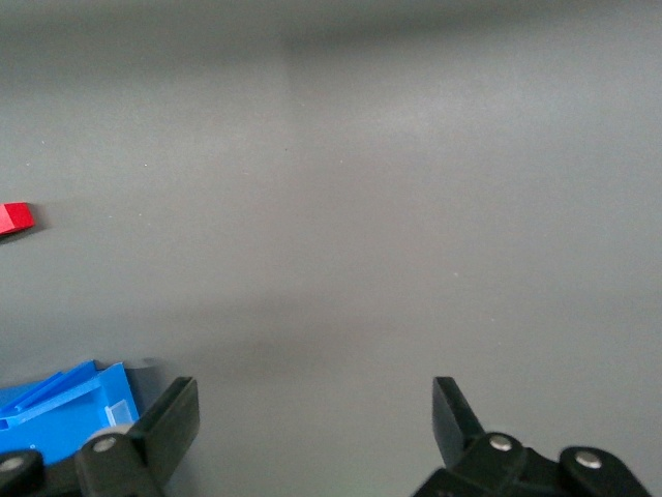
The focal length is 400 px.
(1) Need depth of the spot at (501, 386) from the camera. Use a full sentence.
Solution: The spot at (501, 386) sits 58.6 cm from the camera.
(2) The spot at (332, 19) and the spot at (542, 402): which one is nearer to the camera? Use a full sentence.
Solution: Of the spot at (542, 402) and the spot at (332, 19), the one nearer the lens is the spot at (332, 19).
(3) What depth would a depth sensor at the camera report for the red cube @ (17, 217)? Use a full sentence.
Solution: Relative to the camera, the red cube @ (17, 217) sits at a depth of 55.0 cm.
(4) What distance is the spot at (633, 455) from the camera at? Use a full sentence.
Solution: The distance from the camera to the spot at (633, 455) is 59.7 cm.
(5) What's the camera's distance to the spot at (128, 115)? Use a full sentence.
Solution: The camera sees the spot at (128, 115) at a depth of 54.0 cm.
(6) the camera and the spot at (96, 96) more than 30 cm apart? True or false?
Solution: true
